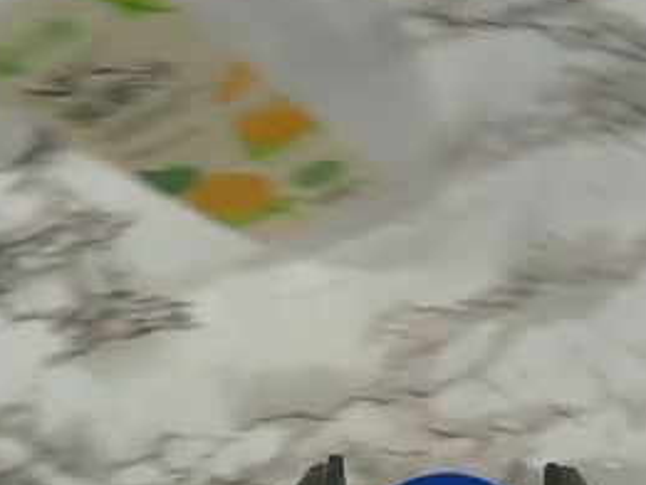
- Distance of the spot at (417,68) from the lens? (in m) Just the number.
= 0.367
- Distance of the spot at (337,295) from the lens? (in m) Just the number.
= 0.356
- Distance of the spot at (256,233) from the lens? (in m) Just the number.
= 0.336
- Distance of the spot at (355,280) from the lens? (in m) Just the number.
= 0.354
